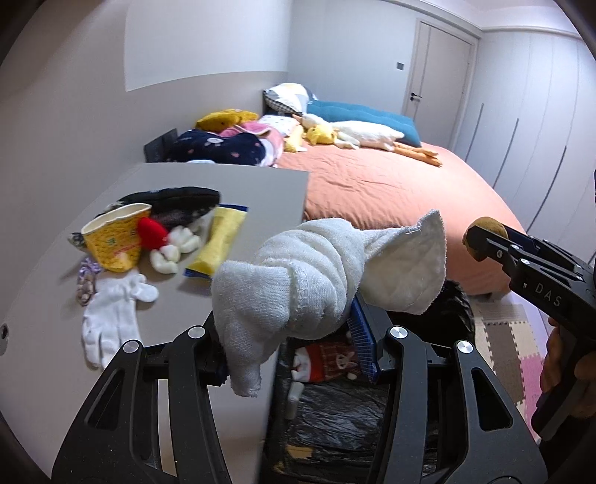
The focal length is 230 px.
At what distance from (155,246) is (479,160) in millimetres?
3132

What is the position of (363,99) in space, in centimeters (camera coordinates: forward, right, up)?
(246.0, 81.2, 173.5)

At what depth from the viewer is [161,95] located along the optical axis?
1.711 ft

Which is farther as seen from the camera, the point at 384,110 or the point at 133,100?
the point at 384,110

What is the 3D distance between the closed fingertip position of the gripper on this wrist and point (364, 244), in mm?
49

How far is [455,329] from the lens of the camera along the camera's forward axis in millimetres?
326

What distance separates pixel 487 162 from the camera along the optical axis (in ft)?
6.20

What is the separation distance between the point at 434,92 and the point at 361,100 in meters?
1.06

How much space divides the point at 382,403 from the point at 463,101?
3.54 m

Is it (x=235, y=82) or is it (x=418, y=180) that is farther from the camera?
(x=418, y=180)

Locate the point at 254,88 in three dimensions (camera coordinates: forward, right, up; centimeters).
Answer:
(135.4, -31.6, 103.9)

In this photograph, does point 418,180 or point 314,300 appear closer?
point 314,300

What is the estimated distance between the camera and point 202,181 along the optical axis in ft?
1.44

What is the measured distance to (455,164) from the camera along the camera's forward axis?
155.9cm

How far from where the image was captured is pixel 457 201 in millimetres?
1071

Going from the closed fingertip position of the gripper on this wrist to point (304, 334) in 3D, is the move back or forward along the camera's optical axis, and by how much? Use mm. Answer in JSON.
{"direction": "back", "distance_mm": 45}

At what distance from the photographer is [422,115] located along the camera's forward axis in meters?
2.46

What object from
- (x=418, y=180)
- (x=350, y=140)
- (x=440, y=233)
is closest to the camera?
(x=440, y=233)

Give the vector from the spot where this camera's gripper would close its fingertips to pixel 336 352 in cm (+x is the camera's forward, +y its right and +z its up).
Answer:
(30.8, 7.9, -21.1)

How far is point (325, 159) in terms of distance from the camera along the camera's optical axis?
1264 millimetres

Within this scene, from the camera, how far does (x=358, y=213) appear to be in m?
0.91

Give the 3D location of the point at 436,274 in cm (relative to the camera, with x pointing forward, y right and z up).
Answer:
(12.5, 8.6, -2.4)

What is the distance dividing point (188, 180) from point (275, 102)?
1533 mm

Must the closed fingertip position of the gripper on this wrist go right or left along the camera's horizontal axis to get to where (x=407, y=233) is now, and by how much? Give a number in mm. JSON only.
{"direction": "right", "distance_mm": 61}

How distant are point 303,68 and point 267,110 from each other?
112.2 cm

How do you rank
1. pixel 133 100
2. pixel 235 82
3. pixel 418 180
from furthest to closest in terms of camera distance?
pixel 418 180, pixel 235 82, pixel 133 100

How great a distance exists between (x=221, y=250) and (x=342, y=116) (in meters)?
1.78
